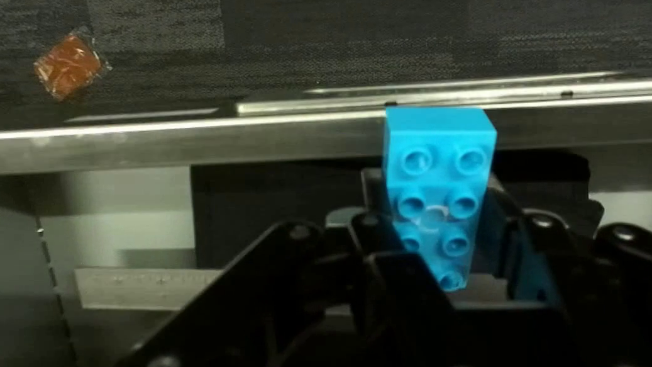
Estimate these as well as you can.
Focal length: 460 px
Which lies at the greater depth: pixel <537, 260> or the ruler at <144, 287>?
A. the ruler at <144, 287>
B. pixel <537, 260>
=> A
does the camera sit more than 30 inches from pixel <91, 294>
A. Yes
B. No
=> B
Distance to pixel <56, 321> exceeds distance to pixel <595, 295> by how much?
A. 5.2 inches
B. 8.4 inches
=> B
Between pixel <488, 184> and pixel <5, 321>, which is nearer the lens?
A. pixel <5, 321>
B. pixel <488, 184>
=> B
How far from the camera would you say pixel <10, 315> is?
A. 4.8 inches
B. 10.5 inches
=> B
